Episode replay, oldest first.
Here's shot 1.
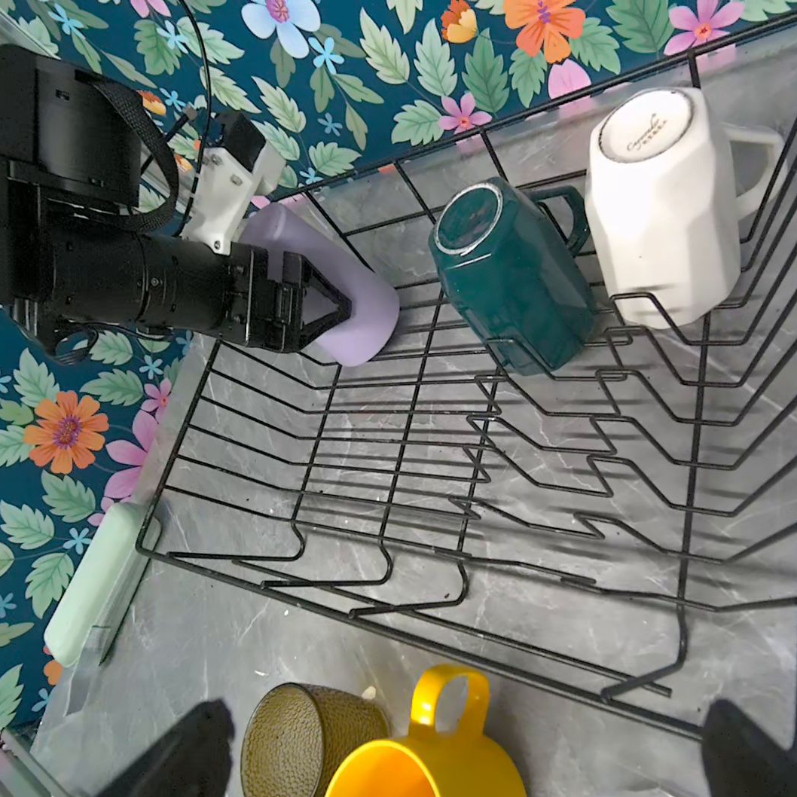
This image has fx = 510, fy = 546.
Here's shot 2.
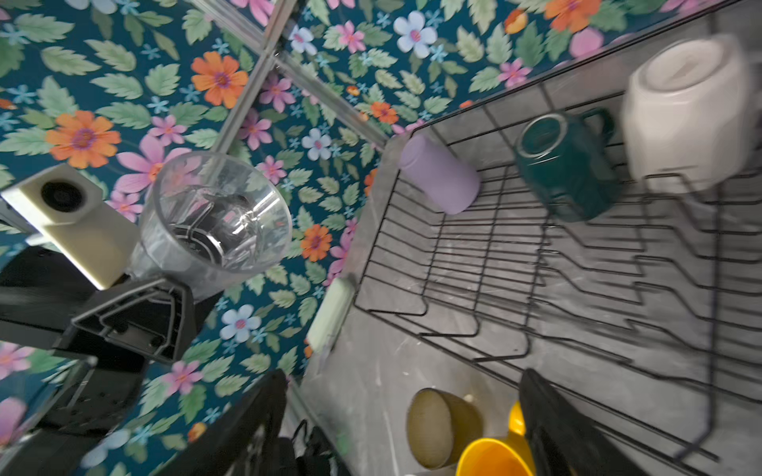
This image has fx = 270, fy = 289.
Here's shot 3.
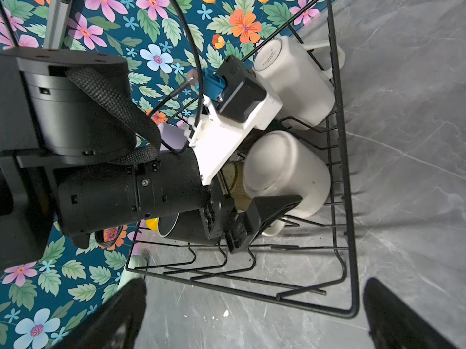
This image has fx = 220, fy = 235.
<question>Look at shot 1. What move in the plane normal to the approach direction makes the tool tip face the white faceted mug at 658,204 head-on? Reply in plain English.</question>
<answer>Centering the claw on the white faceted mug at 658,204 means moving it 10.3 cm to the right and 7.0 cm up.</answer>
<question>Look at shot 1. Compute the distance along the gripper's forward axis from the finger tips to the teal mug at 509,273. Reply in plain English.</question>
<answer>Depth-wise, along the approach, the teal mug at 509,273 lies in front of the fingers by 24.3 cm.</answer>
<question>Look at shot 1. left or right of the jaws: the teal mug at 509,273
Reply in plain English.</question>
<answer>In the photo, the teal mug at 509,273 is found to the right of the gripper.</answer>
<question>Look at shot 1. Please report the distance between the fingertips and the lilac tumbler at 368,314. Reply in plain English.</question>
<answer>The separation between the fingertips and the lilac tumbler at 368,314 measures 40.0 cm.</answer>
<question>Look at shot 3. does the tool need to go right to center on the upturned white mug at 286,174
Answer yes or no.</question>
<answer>yes</answer>
